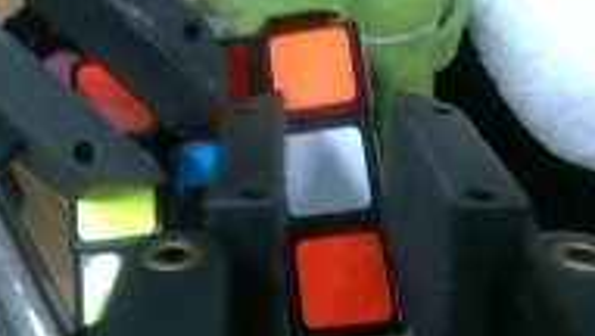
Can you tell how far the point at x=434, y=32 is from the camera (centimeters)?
14.5 cm
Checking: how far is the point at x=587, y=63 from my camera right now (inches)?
5.7 in
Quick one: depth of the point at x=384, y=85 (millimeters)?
147 mm
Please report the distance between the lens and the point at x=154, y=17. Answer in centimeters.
10.6 cm
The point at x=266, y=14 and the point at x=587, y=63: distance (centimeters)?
7.0 cm
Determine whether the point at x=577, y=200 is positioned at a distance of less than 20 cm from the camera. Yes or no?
yes
